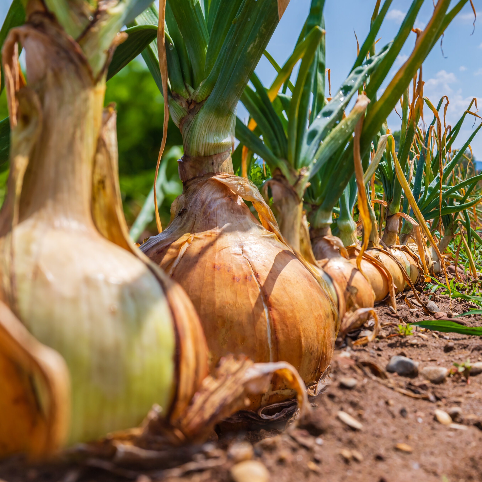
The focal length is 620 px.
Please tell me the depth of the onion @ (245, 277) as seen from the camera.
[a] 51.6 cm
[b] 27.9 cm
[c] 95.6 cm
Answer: [b] 27.9 cm
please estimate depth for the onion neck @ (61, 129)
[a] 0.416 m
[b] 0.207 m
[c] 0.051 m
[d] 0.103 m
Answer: [b] 0.207 m
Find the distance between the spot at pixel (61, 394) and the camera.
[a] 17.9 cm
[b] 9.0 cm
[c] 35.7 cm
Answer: [a] 17.9 cm
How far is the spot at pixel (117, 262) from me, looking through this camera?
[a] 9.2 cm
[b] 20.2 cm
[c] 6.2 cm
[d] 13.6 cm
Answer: [b] 20.2 cm
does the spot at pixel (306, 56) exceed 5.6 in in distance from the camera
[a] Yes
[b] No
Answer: [a] Yes
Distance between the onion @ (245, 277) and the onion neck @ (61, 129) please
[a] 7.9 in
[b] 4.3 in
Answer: [b] 4.3 in
